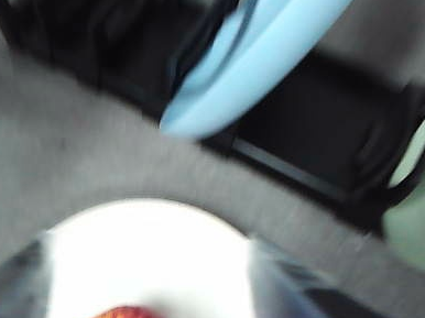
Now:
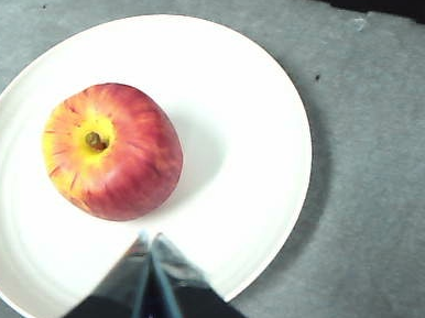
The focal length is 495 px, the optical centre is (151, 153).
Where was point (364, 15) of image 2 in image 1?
[362, 236]
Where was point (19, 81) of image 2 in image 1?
hidden
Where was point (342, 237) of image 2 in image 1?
out of view
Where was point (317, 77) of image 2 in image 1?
hidden
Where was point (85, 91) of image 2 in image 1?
out of view
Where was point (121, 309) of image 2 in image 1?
on the gripper
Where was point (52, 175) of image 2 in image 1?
out of view
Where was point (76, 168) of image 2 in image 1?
out of view
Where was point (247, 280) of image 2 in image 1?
out of view
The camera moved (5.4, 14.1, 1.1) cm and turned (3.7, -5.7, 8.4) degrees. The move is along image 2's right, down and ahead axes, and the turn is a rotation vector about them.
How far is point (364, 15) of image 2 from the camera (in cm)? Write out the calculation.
Match in image 1: (362, 236)
Lens distortion: small
Without the rotation = (362, 236) rotated by (-3.7, 5.7, -8.4) degrees = (439, 237)
Disparity in y = 237 - 15 = 222 px
Pixels from centre = 237 - 153 = 84 px
Depth = (focal length * move down - pixels from centre * move ahead) / disparity = (495 * 14.1 - 84 * 1.1) / 222 = (6979.5 - 92.4) / 222 = 6887.1 / 222 = 31.0 cm
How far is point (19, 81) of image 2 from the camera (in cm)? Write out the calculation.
Match in image 1: hidden, so can't triangulate
Depth by eye: about 32.2 cm
